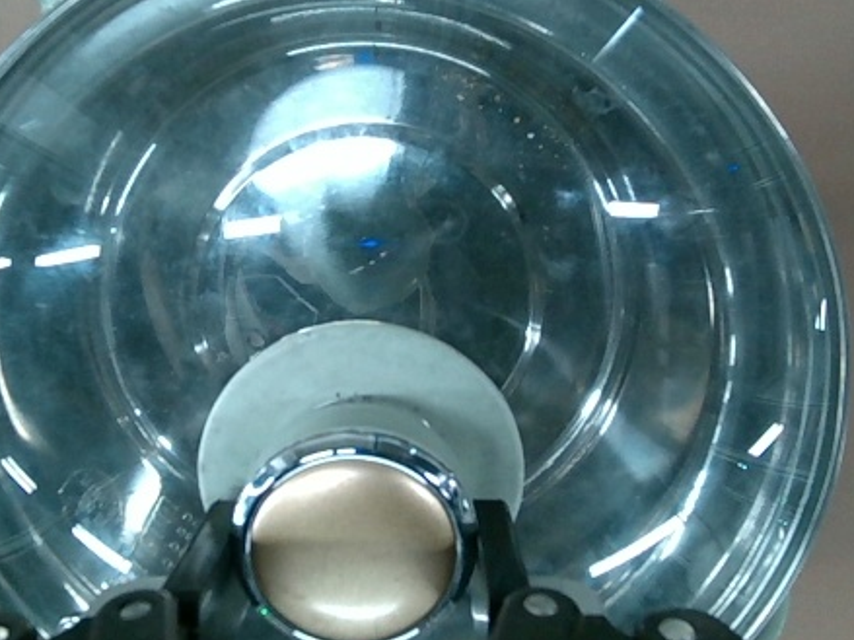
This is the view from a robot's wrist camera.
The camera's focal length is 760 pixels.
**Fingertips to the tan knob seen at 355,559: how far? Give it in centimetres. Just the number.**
2.6

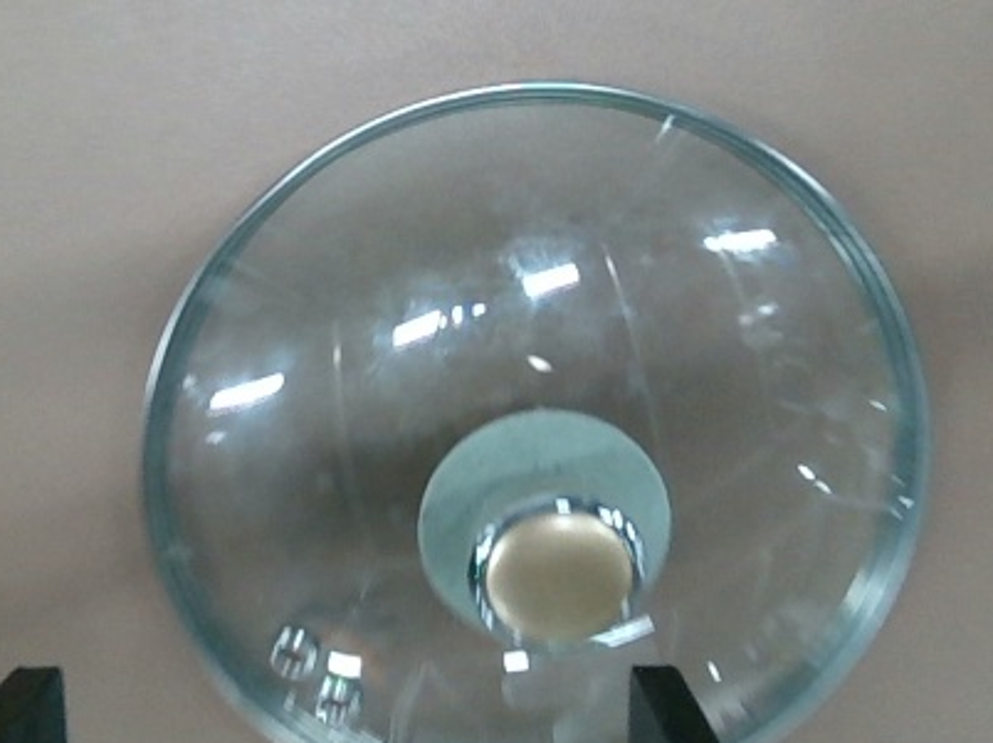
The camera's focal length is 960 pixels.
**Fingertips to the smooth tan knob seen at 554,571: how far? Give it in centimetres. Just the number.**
8.7

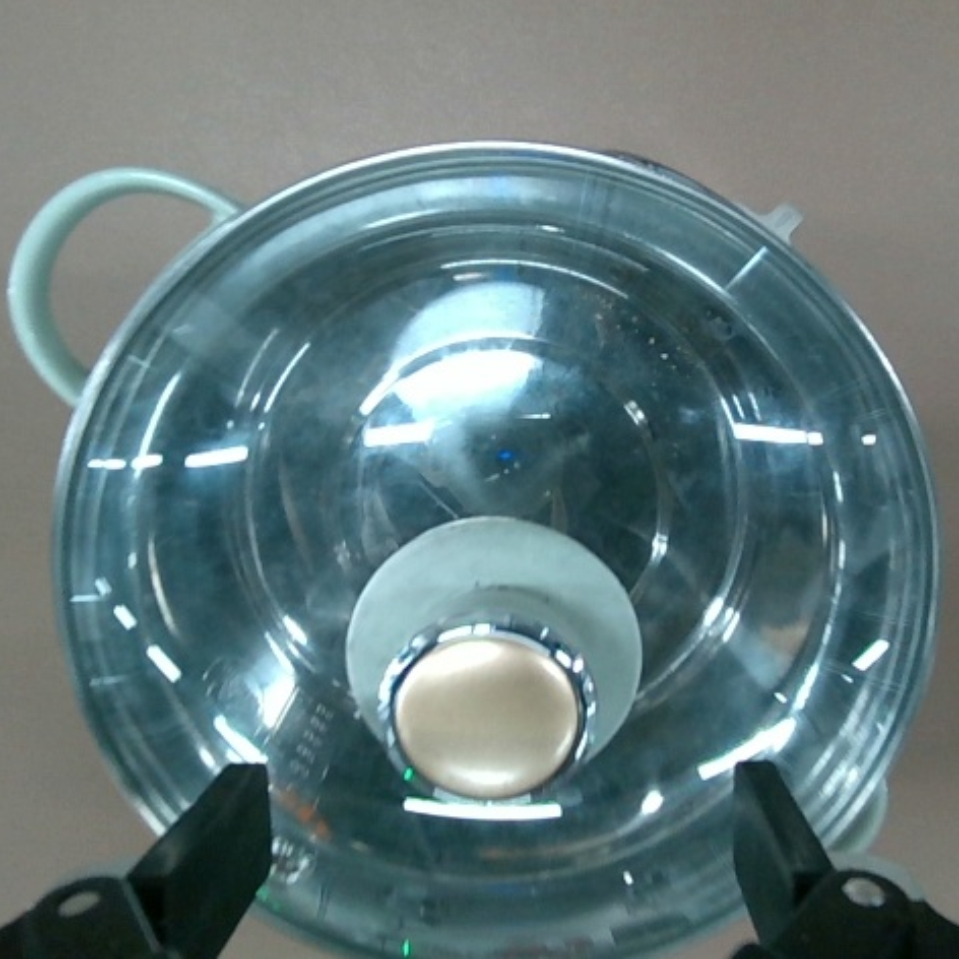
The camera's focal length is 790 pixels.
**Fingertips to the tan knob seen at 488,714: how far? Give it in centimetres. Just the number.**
1.4

